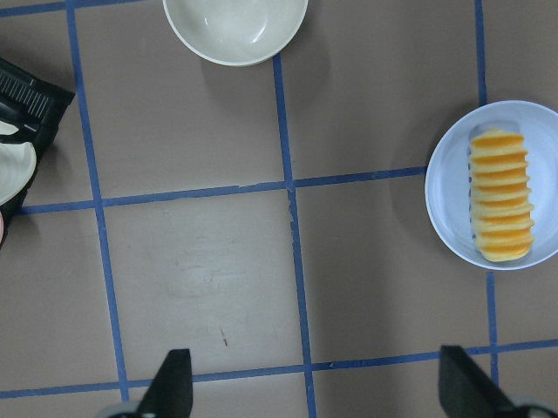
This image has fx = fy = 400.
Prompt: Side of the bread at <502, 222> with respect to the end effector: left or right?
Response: right

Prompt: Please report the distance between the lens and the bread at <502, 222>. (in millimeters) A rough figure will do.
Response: 460

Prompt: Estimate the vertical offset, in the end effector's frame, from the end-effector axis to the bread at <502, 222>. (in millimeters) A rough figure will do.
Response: up by 10

